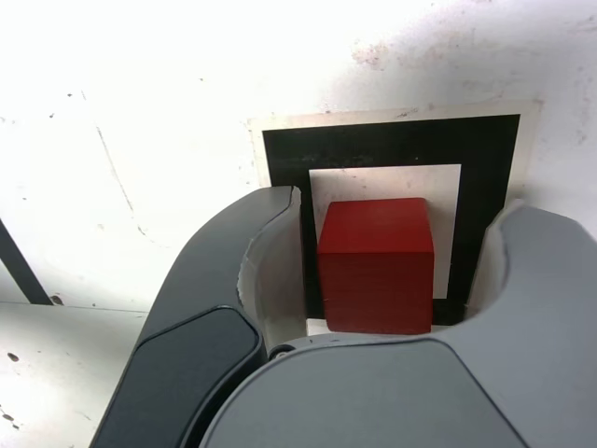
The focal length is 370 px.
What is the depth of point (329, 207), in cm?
15.8
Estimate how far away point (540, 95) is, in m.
0.126
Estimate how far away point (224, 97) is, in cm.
14.8
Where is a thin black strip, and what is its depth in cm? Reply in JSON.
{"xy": [28, 282], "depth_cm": 23.9}
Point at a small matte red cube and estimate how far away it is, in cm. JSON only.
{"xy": [376, 243], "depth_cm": 13.0}
